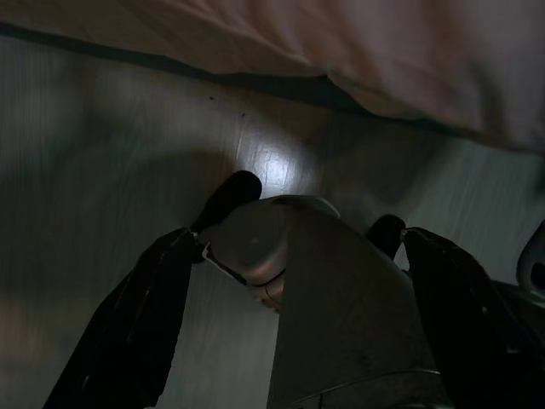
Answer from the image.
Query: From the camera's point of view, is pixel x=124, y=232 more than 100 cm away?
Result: Nope
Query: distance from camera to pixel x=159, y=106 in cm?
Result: 55.5 cm
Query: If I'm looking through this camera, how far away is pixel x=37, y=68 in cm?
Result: 52.3 cm
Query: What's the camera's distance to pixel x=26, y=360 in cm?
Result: 58.1 cm
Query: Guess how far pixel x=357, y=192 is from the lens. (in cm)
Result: 63.2 cm
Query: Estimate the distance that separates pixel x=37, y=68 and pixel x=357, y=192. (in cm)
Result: 55.2 cm
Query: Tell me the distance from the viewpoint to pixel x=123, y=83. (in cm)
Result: 54.2 cm
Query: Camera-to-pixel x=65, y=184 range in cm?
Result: 55.1 cm
